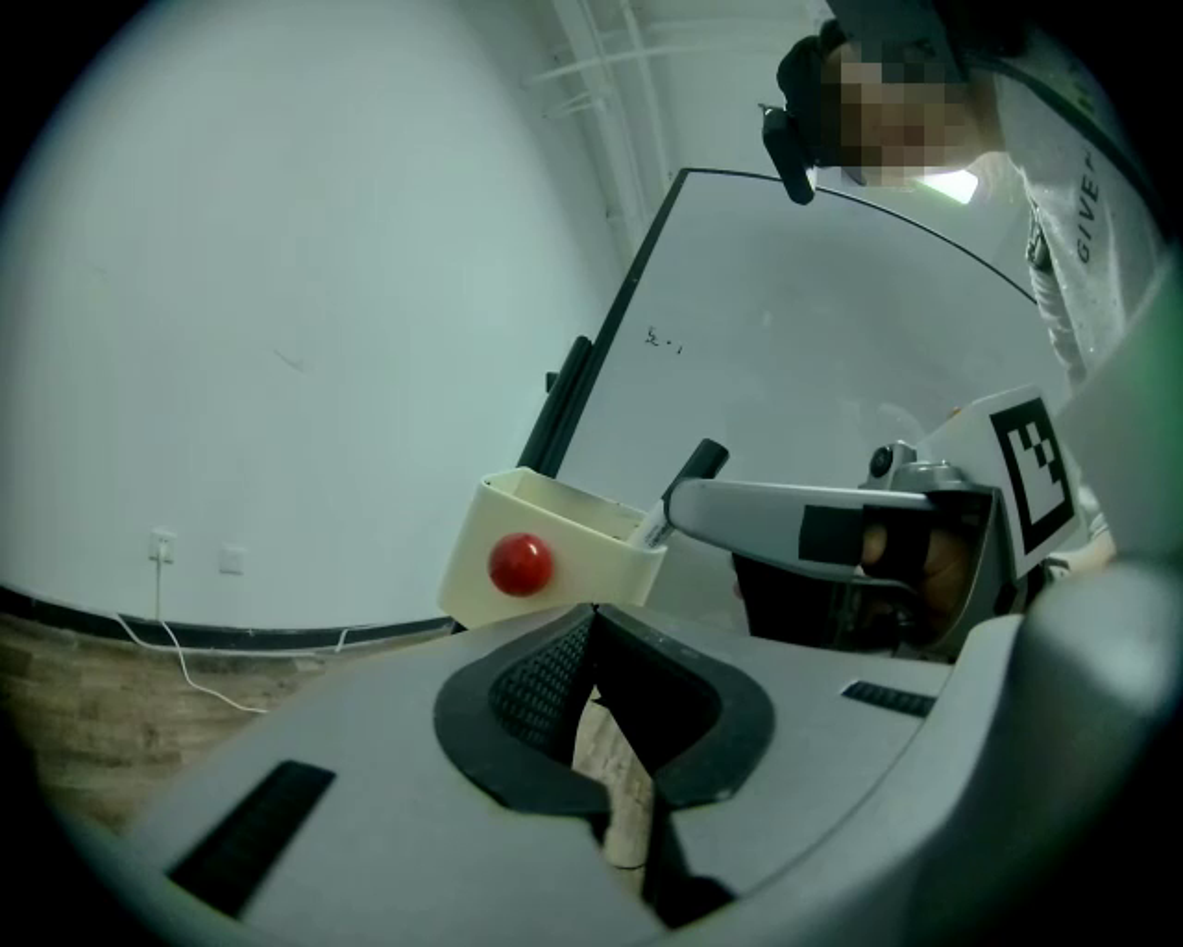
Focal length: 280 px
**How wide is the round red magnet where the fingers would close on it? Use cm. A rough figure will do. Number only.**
3

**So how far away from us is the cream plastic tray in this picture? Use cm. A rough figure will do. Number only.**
14

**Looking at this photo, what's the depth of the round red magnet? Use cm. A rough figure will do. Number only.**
12

